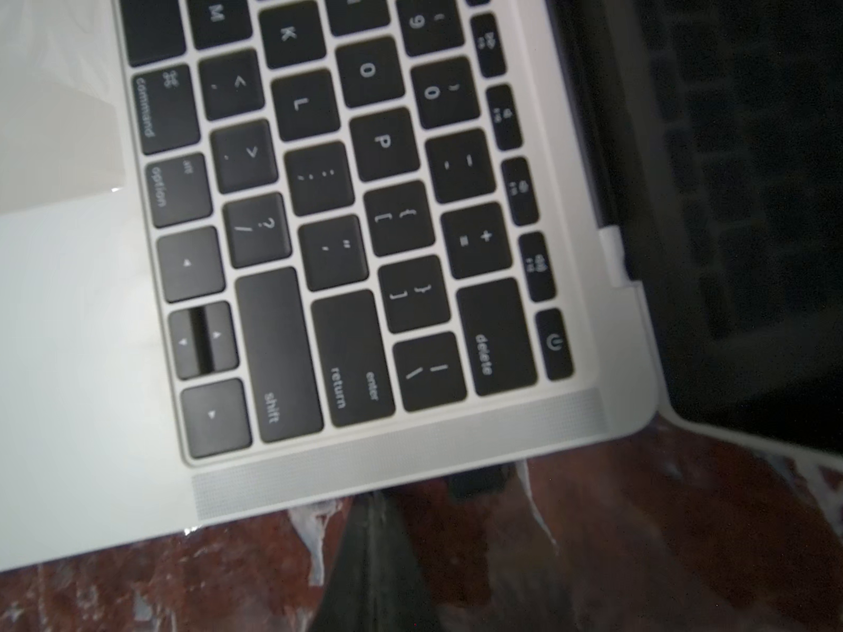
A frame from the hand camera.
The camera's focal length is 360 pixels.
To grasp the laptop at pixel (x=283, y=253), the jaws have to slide left.
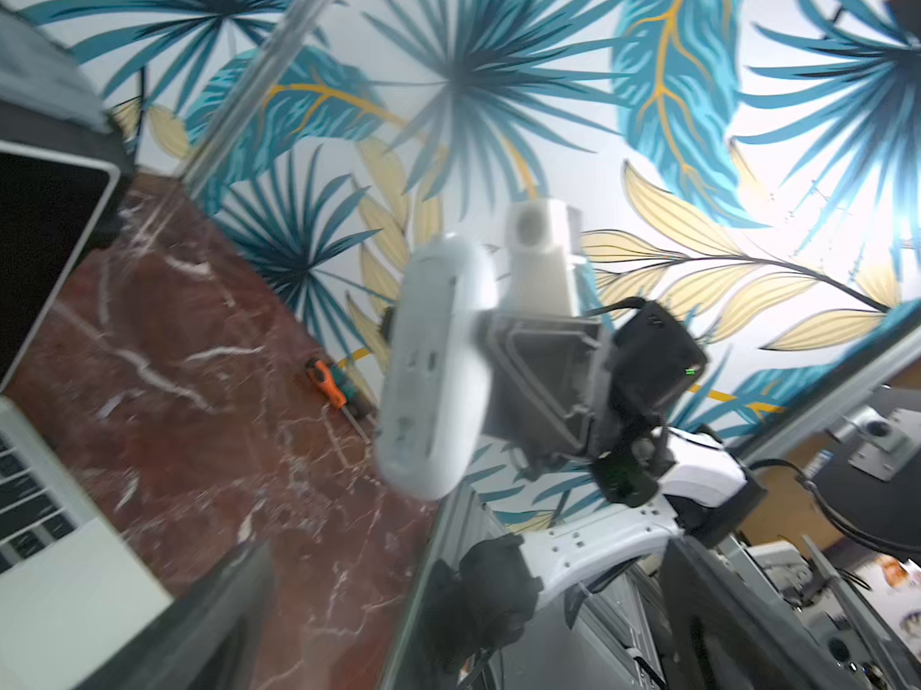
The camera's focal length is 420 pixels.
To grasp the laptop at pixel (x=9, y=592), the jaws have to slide left.
